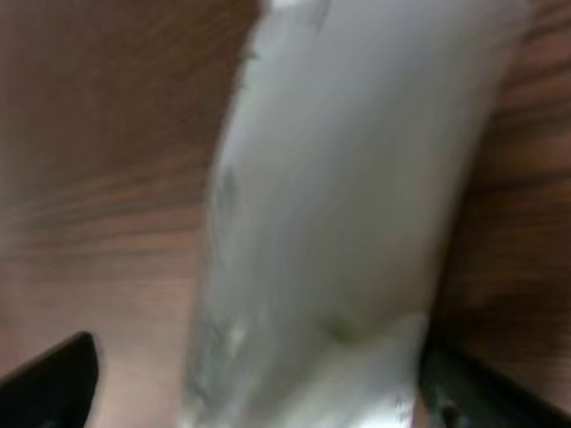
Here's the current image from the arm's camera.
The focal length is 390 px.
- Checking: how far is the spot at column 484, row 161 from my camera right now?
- 8 cm
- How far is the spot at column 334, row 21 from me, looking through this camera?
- 8 cm
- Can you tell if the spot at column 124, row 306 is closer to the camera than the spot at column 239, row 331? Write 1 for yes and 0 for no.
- 0
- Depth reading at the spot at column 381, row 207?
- 9 cm
